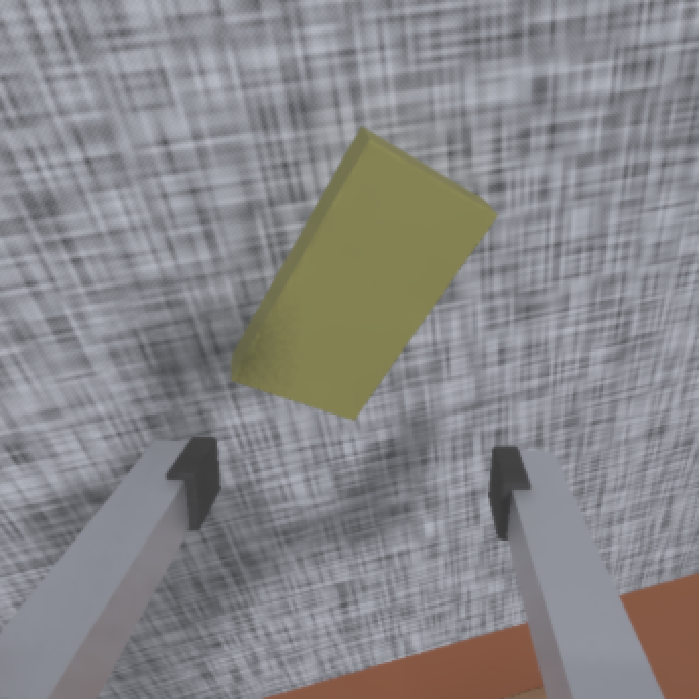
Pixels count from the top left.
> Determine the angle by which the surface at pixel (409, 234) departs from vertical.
90 degrees
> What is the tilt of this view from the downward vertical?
36 degrees
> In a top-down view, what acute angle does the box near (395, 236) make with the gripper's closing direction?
59 degrees
